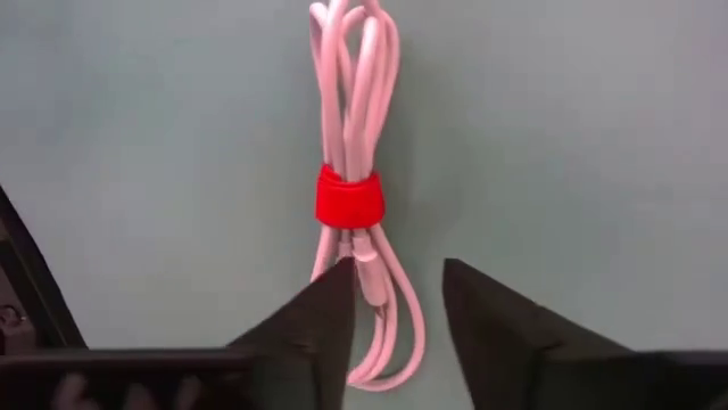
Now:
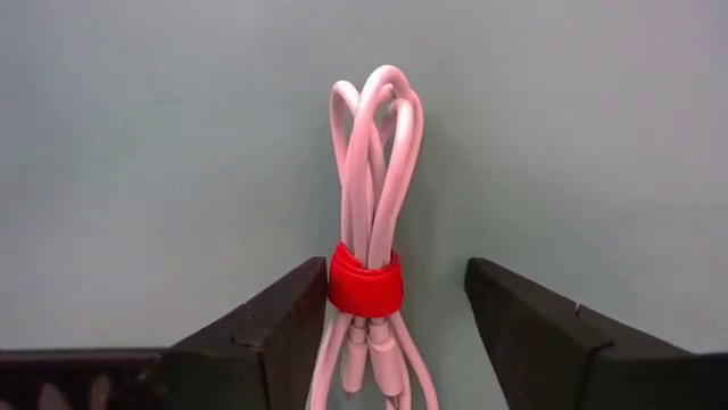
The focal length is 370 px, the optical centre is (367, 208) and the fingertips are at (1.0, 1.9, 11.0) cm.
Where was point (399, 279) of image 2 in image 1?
[380, 195]
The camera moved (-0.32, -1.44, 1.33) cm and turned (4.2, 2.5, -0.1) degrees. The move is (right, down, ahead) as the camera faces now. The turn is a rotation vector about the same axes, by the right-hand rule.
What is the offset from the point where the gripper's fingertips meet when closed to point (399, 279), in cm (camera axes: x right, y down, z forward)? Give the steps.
In image 1: (380, 195)
Lens distortion: small
With the camera's turn undone = (380, 195) rotated by (-4.2, -2.5, 0.1) degrees = (364, 222)
Disparity in y = 222 - 279 = -57 px
Pixels from centre = 222 - 208 = 14 px
Depth = (focal length * move down - pixels from centre * move ahead) / disparity = (370 * (-1.44) - 14 * 1.33) / (-57) = (-532.8 - 18.62) / (-57) = -551.42 / (-57) = 9.7 cm
Right of the camera = (x - centre x) * depth / focal length = (399 - 367) * 9.7 / 370 = 0.8 cm
Down from the camera = (y - centre y) * depth / focal length = (279 - 208) * 9.7 / 370 = 1.9 cm
From the fingertips = (right, down, depth) - fingertips = (0.8, 1.9, 9.7) - (1.0, 1.9, 11.0) = (-0.2, 0.0, -1.3) cm
Between the fingers? yes
